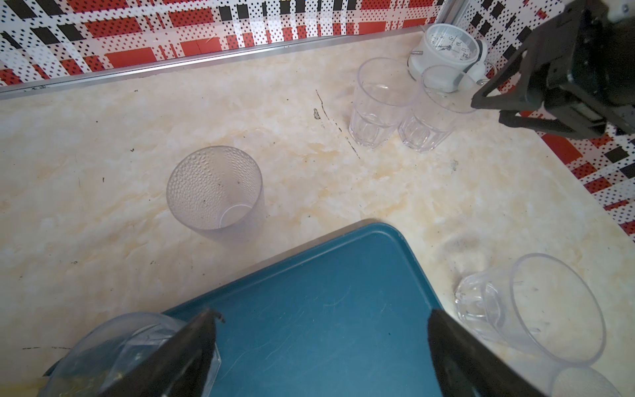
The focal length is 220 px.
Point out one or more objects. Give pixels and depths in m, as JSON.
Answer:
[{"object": "clock", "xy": [446, 45], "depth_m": 0.411}, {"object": "tray", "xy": [343, 274], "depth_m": 0.266}]

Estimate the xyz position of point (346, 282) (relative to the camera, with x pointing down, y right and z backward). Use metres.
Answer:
(0.095, 0.031, -0.264)

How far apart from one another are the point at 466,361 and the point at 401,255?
0.222 meters

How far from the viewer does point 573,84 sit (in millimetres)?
160

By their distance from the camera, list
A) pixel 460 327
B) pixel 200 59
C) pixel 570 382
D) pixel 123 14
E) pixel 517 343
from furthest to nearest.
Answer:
pixel 200 59 > pixel 123 14 > pixel 570 382 > pixel 517 343 > pixel 460 327

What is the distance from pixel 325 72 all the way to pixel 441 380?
0.429 meters

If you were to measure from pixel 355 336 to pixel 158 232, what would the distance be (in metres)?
0.253

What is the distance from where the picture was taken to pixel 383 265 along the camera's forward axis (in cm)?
27.6

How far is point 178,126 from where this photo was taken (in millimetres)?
326

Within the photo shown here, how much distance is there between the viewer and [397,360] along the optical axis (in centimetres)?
23.8

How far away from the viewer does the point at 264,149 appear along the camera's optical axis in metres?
0.328

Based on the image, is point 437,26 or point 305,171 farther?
point 437,26

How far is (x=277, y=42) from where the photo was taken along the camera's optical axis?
1.483 feet

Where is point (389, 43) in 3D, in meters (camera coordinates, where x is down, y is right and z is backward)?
(-0.302, 0.144, -0.470)

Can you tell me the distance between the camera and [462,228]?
1.037 feet

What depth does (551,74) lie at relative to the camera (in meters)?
0.172

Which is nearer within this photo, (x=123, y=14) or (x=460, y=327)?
(x=460, y=327)

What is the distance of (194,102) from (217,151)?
19.6cm
